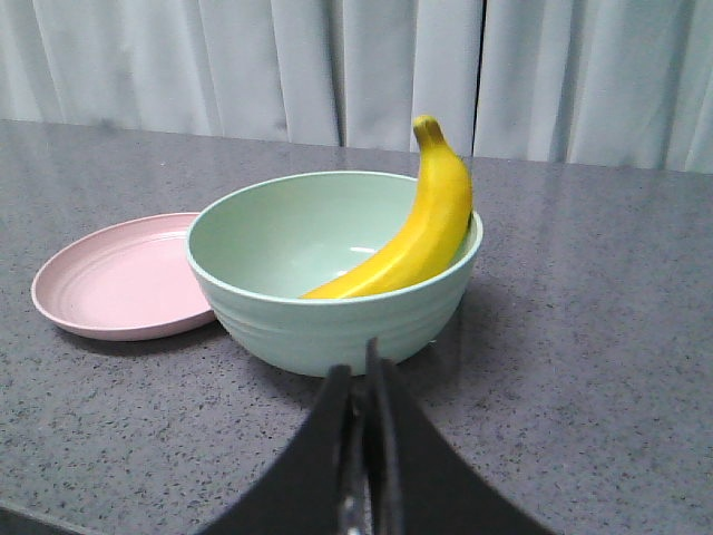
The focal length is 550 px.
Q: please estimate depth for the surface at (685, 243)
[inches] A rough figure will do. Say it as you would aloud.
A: twenty-one inches
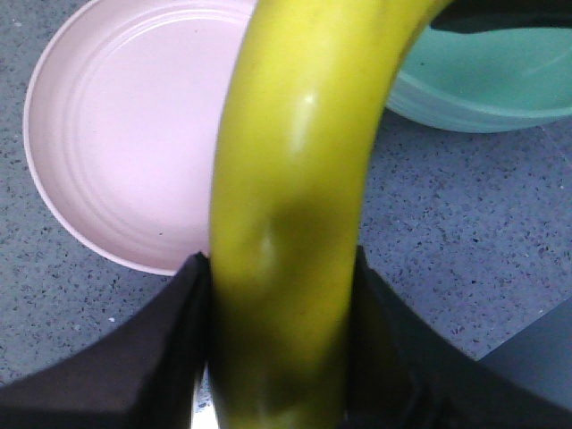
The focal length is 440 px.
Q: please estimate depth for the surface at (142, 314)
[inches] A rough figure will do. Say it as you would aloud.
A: three inches
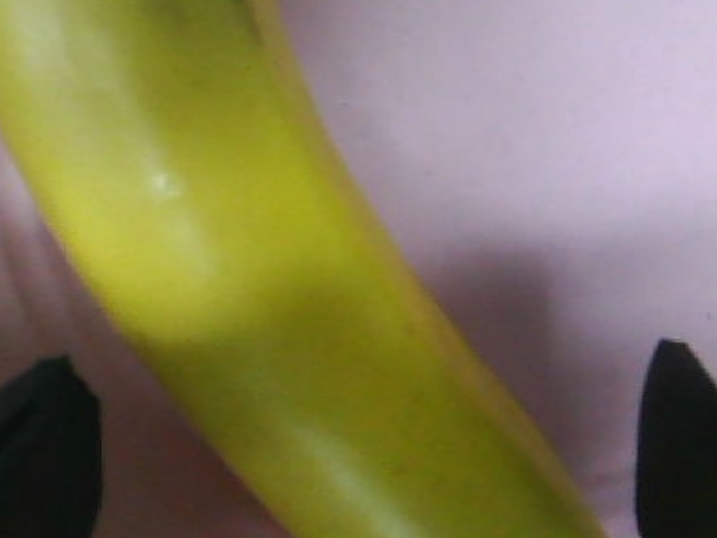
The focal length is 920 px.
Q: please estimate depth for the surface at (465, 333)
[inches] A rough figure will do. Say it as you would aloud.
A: six inches
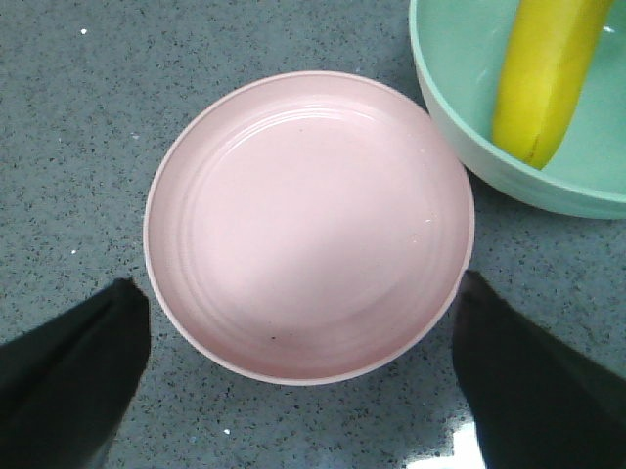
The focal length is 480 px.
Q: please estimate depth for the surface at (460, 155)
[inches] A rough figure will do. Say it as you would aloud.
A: ten inches
